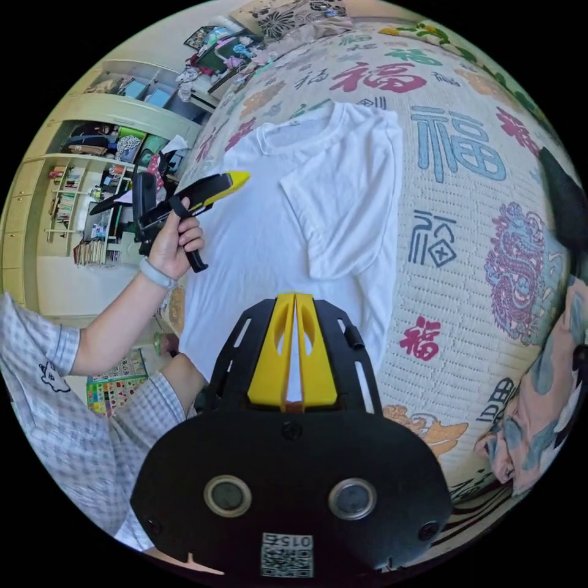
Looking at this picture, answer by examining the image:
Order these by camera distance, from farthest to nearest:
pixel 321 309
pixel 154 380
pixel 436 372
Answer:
pixel 154 380 > pixel 436 372 > pixel 321 309

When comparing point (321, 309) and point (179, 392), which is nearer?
point (321, 309)

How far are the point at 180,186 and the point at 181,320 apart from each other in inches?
22.43

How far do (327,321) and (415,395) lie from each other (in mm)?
155

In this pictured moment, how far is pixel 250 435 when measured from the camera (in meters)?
0.04

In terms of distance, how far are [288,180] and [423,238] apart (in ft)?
0.66

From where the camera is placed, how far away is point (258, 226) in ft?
0.85

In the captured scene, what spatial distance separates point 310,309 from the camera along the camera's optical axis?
0.10 metres

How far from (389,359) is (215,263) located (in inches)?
13.45

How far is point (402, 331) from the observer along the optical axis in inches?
6.09

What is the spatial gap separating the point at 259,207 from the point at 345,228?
0.15 m

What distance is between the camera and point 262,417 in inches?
1.87

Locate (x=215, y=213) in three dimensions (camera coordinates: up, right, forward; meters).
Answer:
(0.192, -0.180, 0.341)

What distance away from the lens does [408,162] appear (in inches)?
5.30

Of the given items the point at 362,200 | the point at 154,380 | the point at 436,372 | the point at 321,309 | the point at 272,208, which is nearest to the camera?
the point at 321,309

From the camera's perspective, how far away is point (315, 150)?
0.648 ft

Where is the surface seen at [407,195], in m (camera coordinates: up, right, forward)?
(0.110, 0.121, 0.142)

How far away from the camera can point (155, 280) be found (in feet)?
0.69

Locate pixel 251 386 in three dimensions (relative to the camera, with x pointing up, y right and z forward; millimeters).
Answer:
(-36, -17, 62)

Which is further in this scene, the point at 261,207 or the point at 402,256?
the point at 261,207

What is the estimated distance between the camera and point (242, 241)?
11.01 inches

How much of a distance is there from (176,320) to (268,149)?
533 millimetres

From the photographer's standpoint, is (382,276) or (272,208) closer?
(382,276)
